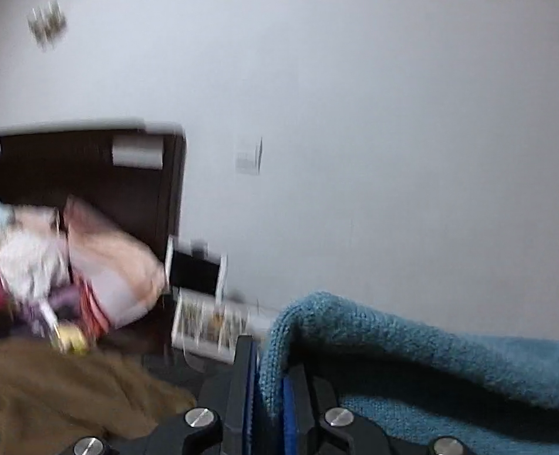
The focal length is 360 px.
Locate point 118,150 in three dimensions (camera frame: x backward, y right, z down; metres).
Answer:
(-1.268, -0.613, -0.306)

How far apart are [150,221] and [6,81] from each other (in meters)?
1.479

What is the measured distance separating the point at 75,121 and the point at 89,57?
11.88 inches

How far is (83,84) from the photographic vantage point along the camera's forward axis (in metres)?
1.341

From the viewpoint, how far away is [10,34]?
1.540 meters

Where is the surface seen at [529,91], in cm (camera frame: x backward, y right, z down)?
(-82.5, 74.4, -41.6)

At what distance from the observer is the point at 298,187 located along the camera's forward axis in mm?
1090

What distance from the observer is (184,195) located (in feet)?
4.001

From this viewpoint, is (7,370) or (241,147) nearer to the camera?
(7,370)

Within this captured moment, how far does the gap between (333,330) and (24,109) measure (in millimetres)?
2067

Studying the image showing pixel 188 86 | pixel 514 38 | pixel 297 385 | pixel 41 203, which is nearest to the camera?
pixel 297 385

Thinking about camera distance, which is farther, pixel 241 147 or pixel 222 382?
pixel 241 147

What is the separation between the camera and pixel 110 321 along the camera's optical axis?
97.6 cm

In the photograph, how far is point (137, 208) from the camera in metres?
1.254

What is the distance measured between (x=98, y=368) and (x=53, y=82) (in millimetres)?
1639

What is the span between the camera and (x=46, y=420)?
0.242 m

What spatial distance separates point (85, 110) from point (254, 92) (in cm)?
79.7

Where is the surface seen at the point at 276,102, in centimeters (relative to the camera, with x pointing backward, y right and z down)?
(-108.3, -0.6, -39.2)

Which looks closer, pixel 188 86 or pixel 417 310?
pixel 417 310

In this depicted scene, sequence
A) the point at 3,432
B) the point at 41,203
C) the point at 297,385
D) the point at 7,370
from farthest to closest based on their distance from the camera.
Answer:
1. the point at 41,203
2. the point at 7,370
3. the point at 3,432
4. the point at 297,385

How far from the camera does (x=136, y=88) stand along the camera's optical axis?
1250 mm

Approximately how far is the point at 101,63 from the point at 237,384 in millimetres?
1610

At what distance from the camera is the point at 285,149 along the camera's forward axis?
109.0cm
